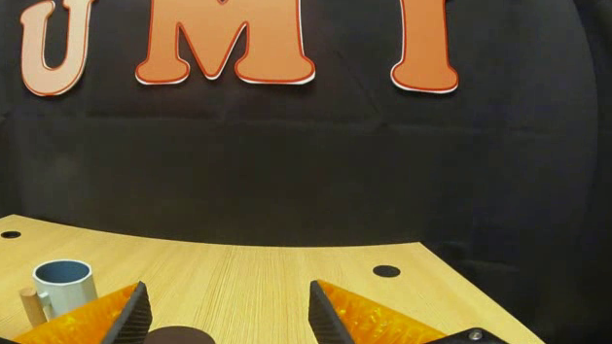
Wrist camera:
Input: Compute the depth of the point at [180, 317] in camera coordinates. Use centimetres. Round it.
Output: Roughly 33 cm from the viewpoint.
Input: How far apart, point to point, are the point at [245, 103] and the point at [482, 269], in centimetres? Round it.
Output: The distance is about 70 cm.
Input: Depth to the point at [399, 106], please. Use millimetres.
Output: Approximately 547 mm.
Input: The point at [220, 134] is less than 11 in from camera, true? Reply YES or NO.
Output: NO
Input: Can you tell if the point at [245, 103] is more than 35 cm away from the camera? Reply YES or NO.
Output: YES
